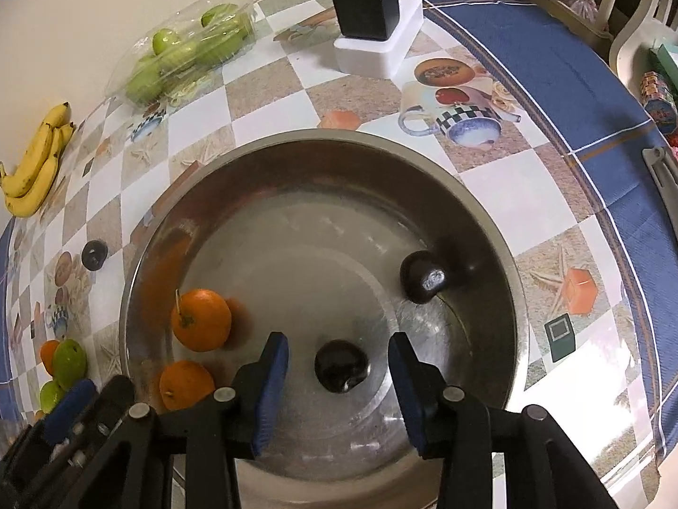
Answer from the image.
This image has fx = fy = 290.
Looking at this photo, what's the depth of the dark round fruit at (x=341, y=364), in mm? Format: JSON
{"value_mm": 132}
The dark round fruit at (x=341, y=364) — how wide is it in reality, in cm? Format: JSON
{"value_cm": 2.6}
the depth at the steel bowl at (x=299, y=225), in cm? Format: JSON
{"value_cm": 17.4}
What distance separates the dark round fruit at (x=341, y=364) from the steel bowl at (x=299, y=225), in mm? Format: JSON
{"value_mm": 86}
